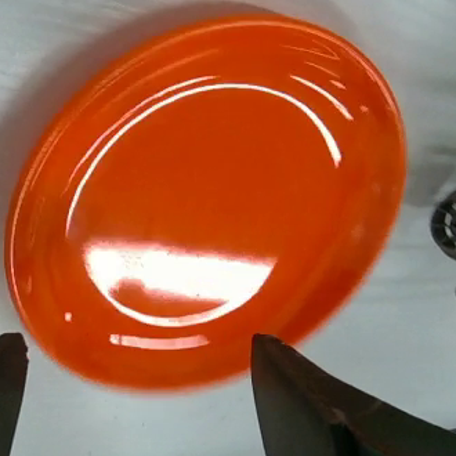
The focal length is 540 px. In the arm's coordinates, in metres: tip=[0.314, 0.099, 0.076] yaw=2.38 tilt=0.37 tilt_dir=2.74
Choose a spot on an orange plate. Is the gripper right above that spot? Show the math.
Orange plate: at (207, 196)
Spot straight below the gripper: (79, 222)
Gap right in the picture ~ 0.049 m
Gap up in the picture ~ -0.002 m
Picture right, in the arm's axes = (cos(yaw), sin(yaw)) = (cos(2.38), sin(2.38)) = (-0.724, 0.690)
Picture up, in the arm's axes = (-sin(yaw), cos(yaw)) = (-0.690, -0.724)
Move = gap right * picture right + gap up * picture up = 0.049 * (-0.724, 0.690) + (-0.002) * (-0.690, -0.724) = (-0.034, 0.035) m
Goal = tip + move = (0.314, 0.099) + (-0.034, 0.035) = (0.280, 0.134) m
Distance to move = sqrt((-0.034)**2 + 0.035**2) = 0.049 m
Lined up (within 0.02 m)? 0.049 >= 0.02, so no
